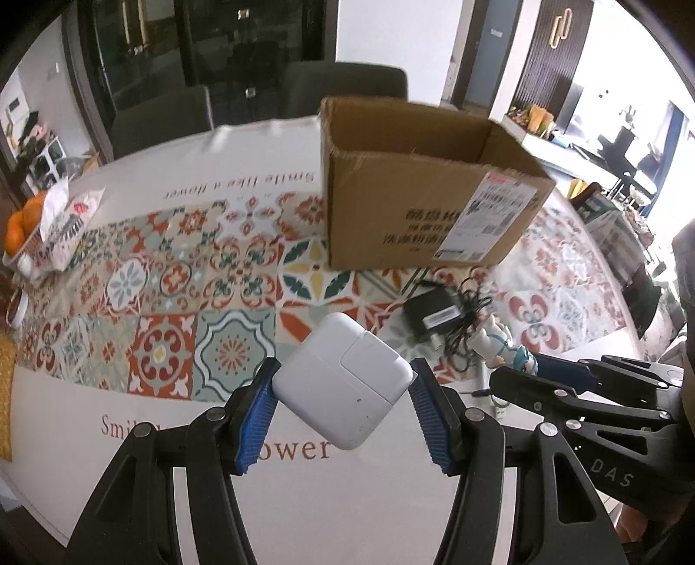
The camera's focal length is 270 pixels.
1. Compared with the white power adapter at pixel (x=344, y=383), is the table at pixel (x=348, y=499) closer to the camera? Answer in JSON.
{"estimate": false}
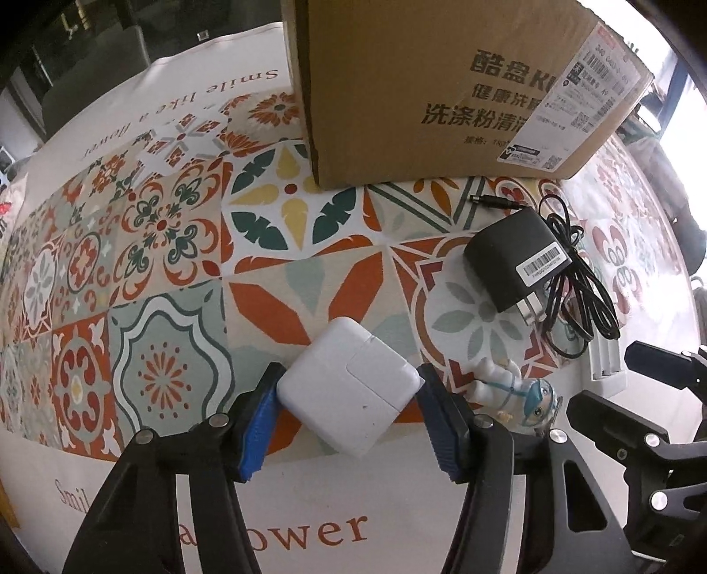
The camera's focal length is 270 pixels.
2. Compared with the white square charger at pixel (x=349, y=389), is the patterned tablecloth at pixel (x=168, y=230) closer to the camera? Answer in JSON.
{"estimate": false}
